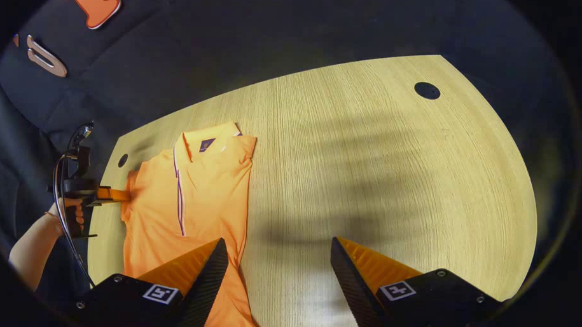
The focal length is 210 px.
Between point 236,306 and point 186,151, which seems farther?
point 186,151

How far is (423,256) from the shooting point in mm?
194

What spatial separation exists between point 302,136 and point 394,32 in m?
0.355

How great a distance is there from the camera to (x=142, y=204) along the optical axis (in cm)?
37.3

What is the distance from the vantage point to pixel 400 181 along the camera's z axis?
25.8 centimetres

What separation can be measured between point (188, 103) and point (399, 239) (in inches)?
23.99

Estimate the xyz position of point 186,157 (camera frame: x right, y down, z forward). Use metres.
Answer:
(-0.223, -0.013, 0.395)

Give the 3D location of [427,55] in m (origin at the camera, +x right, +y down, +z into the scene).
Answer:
(0.365, -0.312, 0.370)

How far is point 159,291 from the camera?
0.199 ft

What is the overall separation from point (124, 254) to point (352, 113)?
597 millimetres

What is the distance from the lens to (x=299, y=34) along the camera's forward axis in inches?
13.51

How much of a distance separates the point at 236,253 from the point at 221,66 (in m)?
0.439

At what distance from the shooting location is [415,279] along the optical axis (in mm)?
71

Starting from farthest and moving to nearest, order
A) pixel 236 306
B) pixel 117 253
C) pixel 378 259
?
pixel 117 253, pixel 236 306, pixel 378 259

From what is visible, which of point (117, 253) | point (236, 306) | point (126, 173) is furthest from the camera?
point (126, 173)

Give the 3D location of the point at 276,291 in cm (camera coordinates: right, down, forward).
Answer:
(-1.5, 19.7, 22.5)

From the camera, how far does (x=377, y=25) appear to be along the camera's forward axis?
310 mm

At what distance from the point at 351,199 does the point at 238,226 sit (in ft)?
0.562

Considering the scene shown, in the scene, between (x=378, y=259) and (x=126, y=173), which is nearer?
(x=378, y=259)

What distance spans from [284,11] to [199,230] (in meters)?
0.474

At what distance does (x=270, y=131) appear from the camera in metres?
0.380

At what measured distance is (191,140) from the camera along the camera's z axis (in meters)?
0.428

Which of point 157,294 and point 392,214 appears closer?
point 157,294
